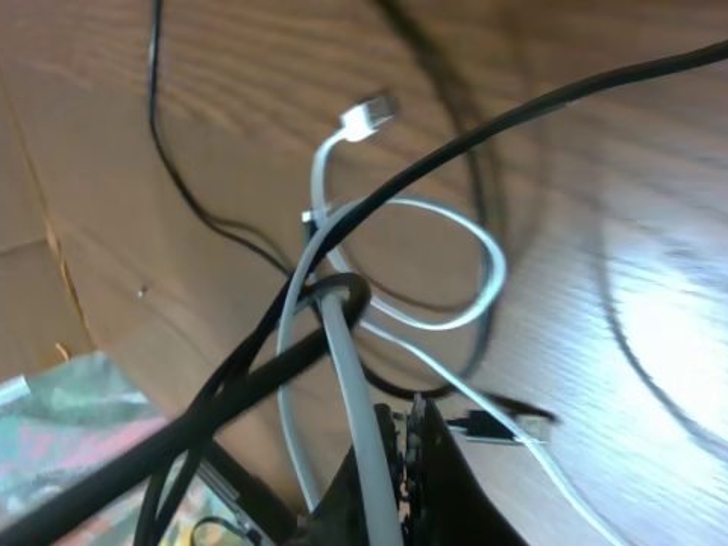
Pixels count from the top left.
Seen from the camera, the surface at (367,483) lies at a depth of 7cm.
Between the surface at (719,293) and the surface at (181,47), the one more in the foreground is the surface at (719,293).
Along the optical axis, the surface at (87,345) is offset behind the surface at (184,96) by 50cm.
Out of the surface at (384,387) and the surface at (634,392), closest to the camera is the surface at (634,392).
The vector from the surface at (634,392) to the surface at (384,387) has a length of 15cm.
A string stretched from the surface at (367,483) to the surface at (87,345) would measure 91cm.
